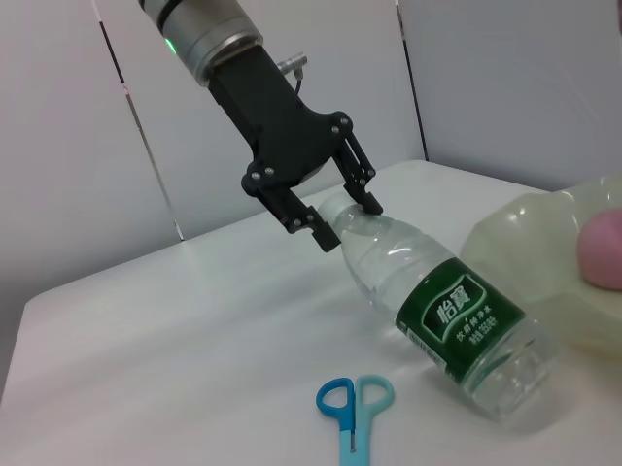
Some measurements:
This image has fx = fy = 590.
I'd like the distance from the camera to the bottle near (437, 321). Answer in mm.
around 345 mm
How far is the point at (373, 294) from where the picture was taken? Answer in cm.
around 38.2 cm
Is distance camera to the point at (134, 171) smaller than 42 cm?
no
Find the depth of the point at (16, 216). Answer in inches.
around 30.7 in
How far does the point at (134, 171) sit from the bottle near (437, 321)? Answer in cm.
around 58.4 cm
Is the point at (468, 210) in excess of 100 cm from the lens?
no
